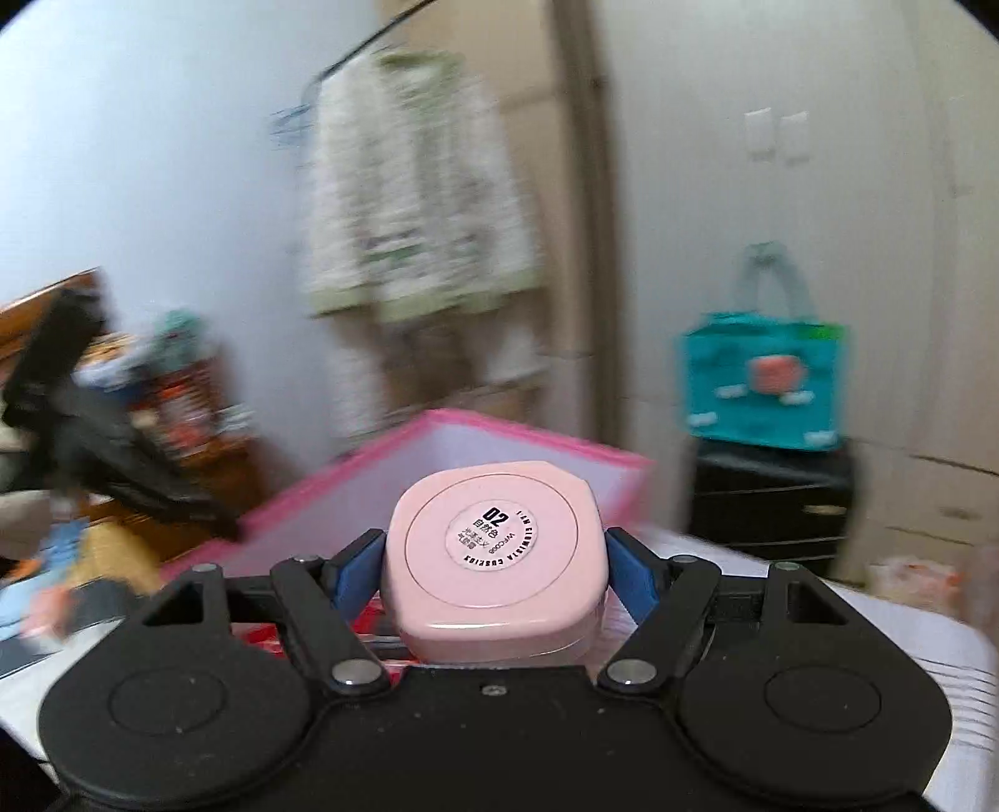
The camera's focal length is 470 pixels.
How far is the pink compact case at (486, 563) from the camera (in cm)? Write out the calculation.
Real size ≈ 6.0 cm
Endpoints: (384, 563), (607, 563)
Apparent size = 607 - 384 = 223 px
Depth = focal length · real size / apparent size = 470 · 6.0 / 223 = 12.6 cm
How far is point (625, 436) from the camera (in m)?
1.121
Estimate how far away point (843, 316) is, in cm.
68.6
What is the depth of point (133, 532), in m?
0.880
